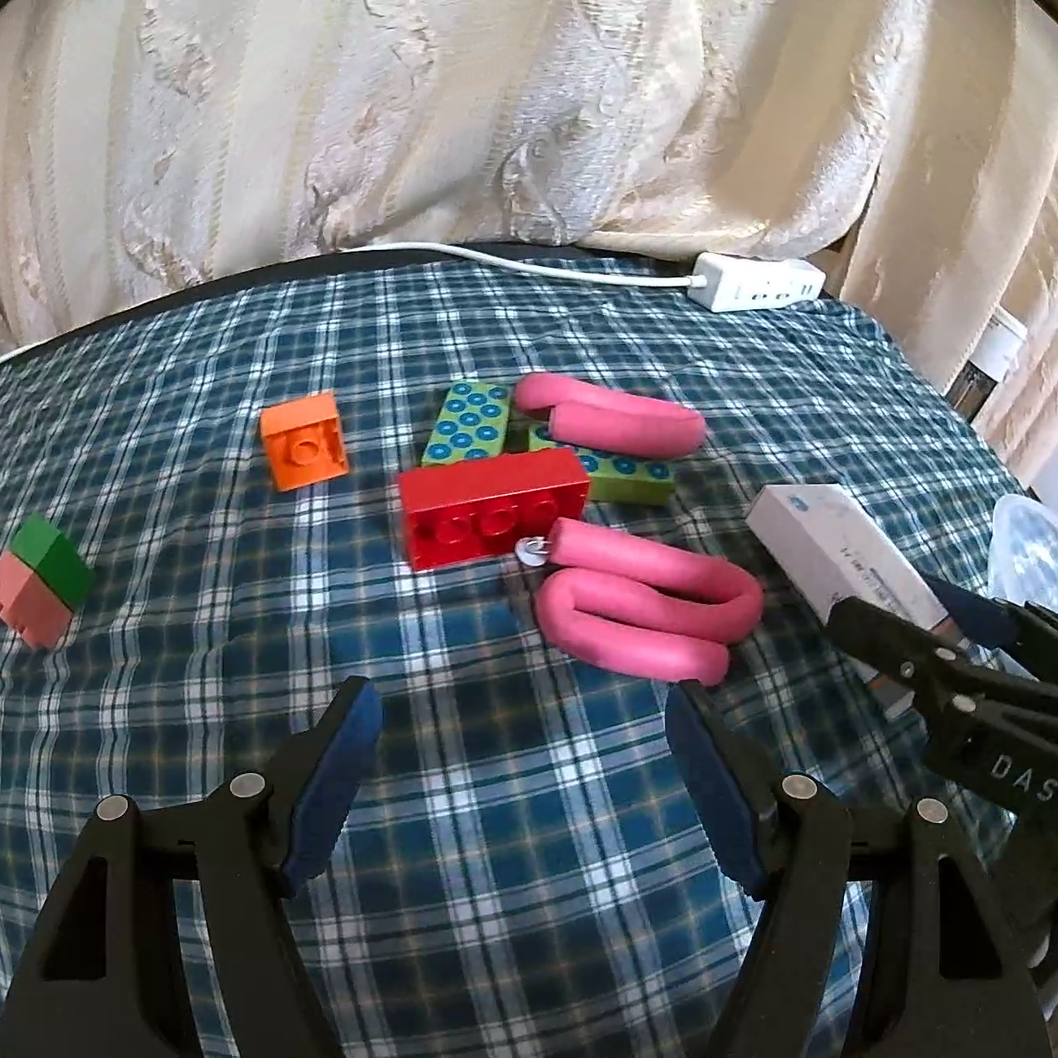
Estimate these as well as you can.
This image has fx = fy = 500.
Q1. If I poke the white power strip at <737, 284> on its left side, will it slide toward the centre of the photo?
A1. no

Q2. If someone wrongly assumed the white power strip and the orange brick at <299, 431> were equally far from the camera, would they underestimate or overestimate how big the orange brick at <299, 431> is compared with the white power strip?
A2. overestimate

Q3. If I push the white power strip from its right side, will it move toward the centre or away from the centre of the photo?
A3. toward the centre

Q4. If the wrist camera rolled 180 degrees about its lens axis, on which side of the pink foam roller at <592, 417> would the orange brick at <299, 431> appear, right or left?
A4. right

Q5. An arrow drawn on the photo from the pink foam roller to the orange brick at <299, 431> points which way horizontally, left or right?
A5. left

